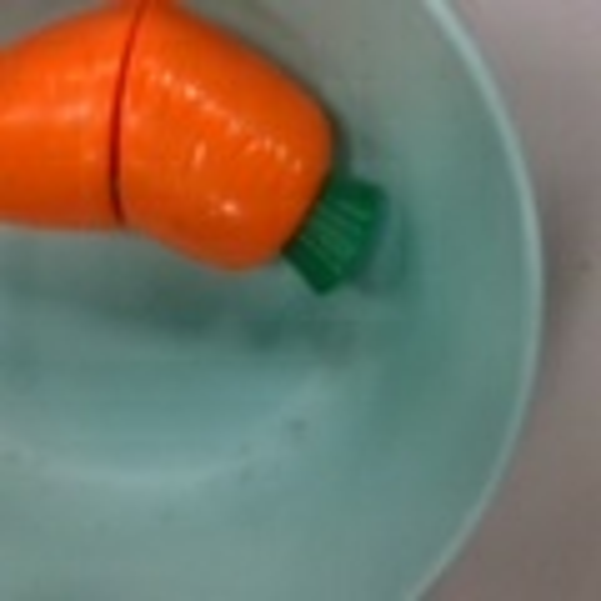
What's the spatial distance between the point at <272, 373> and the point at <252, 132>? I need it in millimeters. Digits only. 54
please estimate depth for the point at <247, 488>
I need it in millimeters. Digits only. 148
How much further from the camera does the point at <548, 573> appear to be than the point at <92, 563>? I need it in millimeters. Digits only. 24
